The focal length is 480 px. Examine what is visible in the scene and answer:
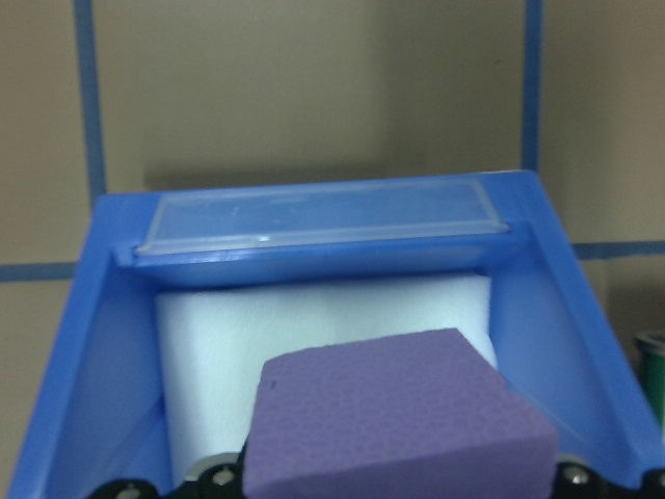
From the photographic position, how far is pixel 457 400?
0.432 ft

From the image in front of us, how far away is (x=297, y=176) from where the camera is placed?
27.3 centimetres

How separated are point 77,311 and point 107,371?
0.028 meters

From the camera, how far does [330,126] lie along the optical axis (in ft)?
0.888

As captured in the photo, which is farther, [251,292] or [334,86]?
[334,86]

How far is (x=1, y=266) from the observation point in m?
0.270

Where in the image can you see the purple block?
(400,426)

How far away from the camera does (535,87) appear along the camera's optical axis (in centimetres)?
27.3

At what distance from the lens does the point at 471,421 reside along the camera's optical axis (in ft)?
0.405

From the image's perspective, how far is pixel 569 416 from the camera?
0.182 metres

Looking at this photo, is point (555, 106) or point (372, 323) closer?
point (372, 323)

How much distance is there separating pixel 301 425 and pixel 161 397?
0.481 feet

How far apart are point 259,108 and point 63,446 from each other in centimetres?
18.7

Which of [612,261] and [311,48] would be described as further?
[612,261]

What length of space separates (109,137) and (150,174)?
0.096 ft

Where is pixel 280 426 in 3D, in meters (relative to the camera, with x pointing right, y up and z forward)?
(-0.015, -0.047, 0.128)

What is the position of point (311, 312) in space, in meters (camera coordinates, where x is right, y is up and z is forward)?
(-0.013, -0.032, 0.248)

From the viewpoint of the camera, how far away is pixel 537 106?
0.898ft
